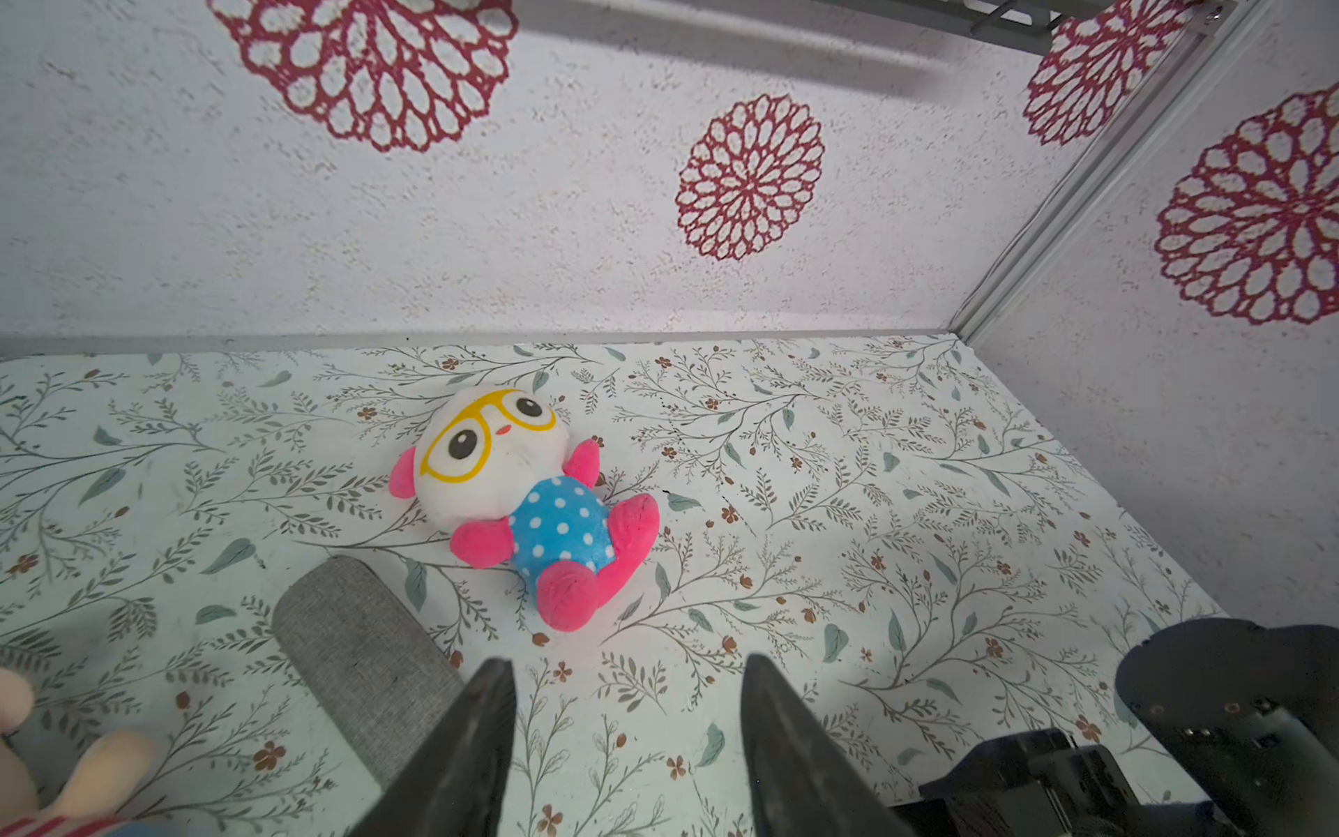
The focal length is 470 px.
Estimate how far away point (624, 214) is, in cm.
48.5
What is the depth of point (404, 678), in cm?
27.3
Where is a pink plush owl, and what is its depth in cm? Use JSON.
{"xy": [495, 486], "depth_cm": 31.9}
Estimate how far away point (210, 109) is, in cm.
34.3
